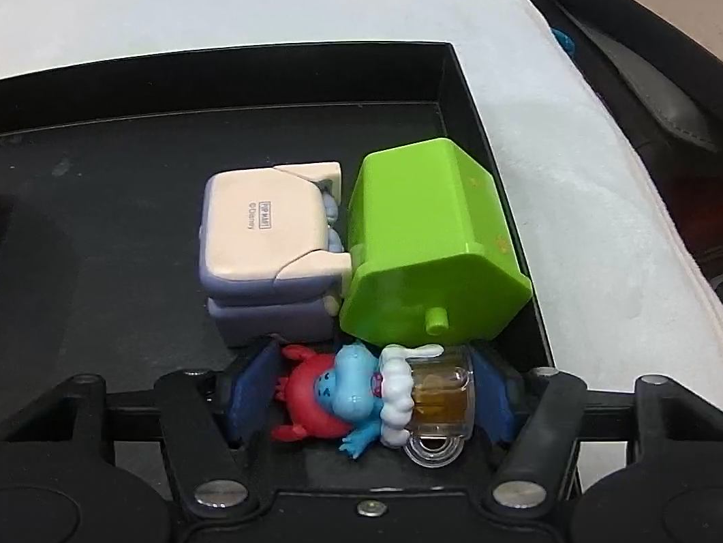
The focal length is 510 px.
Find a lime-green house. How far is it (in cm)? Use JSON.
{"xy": [429, 246], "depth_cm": 13.1}
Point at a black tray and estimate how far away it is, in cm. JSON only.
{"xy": [99, 157], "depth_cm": 21.8}
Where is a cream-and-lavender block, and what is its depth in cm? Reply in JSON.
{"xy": [266, 246], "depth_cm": 13.8}
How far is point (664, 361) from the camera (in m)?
0.16
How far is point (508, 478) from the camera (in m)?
0.06
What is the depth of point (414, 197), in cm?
14.4
